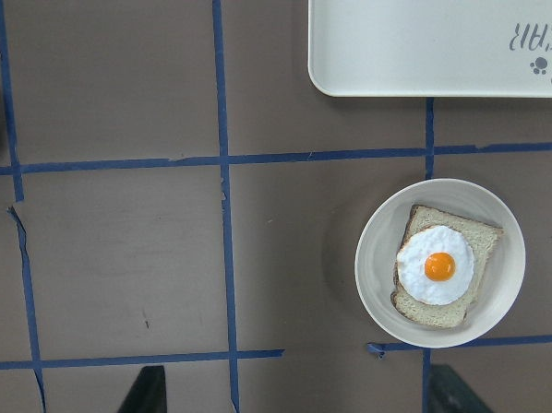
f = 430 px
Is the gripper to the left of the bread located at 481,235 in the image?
Yes
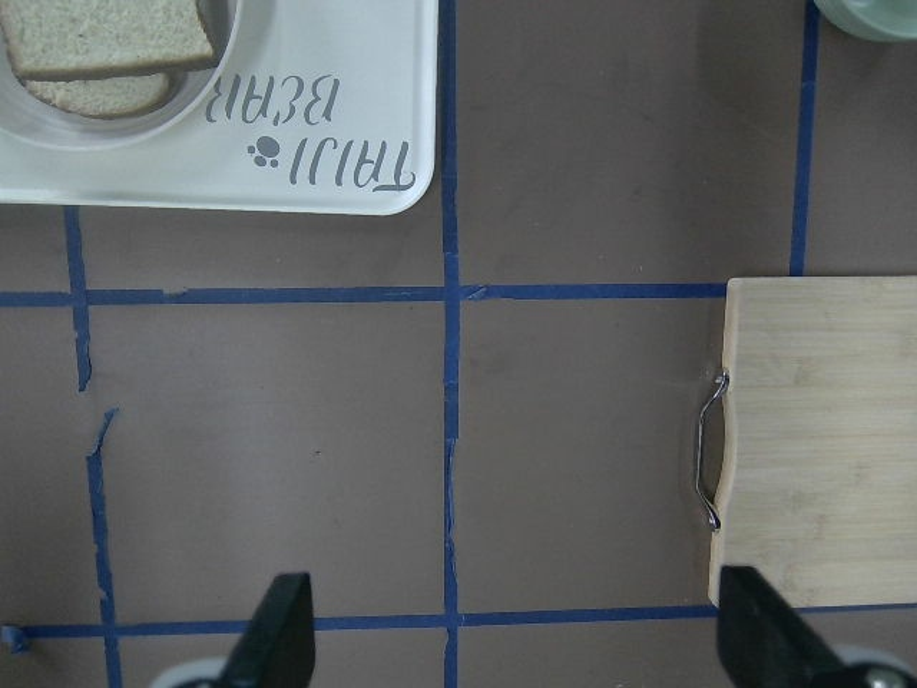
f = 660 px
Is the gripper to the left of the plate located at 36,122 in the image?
No
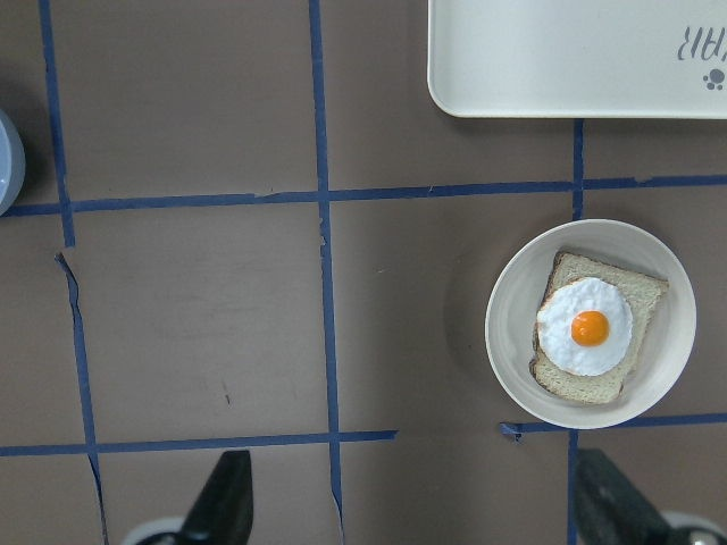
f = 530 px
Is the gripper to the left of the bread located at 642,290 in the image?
Yes
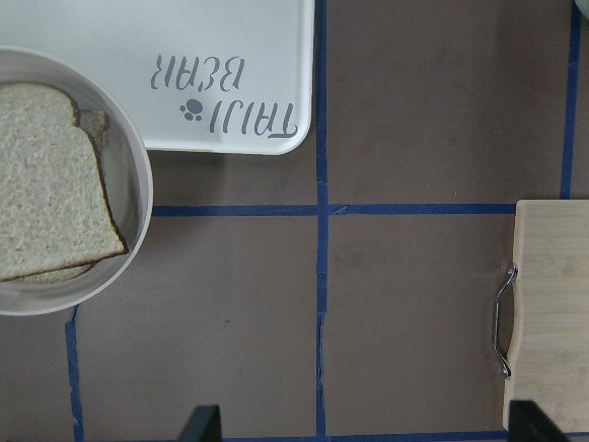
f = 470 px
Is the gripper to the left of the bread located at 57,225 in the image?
No
